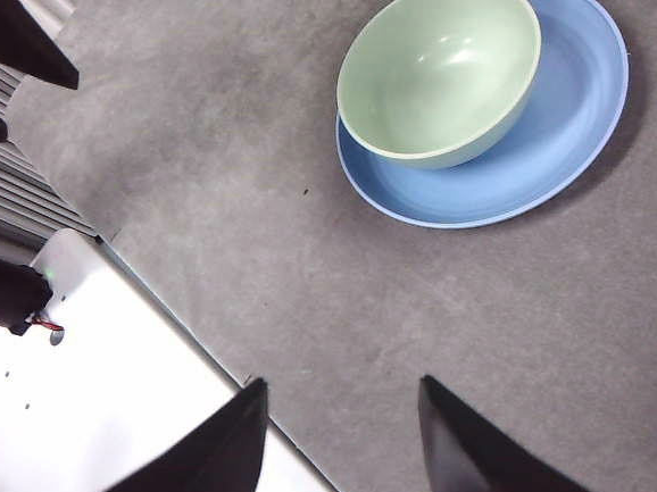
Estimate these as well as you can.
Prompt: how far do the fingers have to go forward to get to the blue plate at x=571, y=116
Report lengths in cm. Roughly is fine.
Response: 26 centimetres more.

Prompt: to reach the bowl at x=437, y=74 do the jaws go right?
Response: yep

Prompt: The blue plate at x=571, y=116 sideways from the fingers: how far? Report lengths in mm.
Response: About 154 millimetres to the right.

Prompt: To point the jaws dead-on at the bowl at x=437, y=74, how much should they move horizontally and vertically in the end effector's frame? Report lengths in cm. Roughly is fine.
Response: Go 7 centimetres to the right and 7 centimetres up.

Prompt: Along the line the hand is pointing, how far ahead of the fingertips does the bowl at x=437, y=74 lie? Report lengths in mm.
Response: About 325 millimetres.

